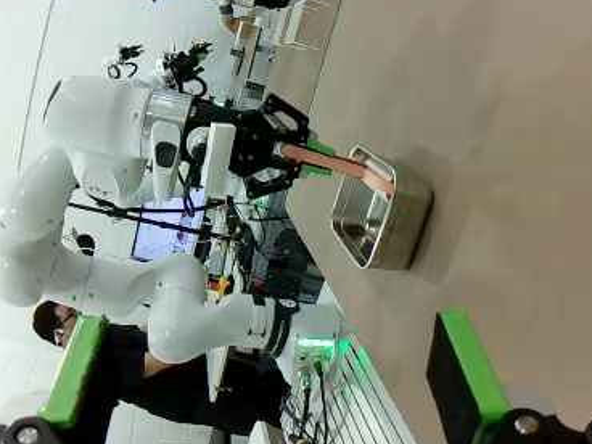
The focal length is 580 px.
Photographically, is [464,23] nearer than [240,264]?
Yes

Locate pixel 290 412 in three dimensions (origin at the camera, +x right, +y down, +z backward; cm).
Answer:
(-1.2, 47.3, -139.3)

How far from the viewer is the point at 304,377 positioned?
120.4 cm

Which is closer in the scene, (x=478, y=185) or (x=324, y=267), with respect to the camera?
(x=478, y=185)

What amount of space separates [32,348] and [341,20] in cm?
332.8

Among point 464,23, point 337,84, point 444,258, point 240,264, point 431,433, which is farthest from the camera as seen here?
point 240,264

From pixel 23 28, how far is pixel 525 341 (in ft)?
14.555

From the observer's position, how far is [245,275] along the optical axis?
2.356m

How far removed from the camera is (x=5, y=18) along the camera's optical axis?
12.699ft

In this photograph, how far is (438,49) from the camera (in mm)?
733

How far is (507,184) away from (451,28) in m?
0.272

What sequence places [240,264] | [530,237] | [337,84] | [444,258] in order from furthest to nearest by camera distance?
[240,264]
[337,84]
[444,258]
[530,237]

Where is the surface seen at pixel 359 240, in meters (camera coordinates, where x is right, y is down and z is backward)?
(0.087, 0.026, -0.792)

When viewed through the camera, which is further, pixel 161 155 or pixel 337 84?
pixel 337 84

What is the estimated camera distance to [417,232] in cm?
67.0

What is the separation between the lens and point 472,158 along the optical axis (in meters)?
0.604

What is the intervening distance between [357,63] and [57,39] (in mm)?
3728

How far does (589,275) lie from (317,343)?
83.2cm

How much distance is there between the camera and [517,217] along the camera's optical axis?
507 millimetres

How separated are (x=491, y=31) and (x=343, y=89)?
509 millimetres

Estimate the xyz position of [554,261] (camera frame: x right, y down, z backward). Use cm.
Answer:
(21.1, 3.5, -44.5)

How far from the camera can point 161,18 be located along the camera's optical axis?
416.9 centimetres

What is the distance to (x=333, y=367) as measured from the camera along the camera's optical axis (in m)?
1.199
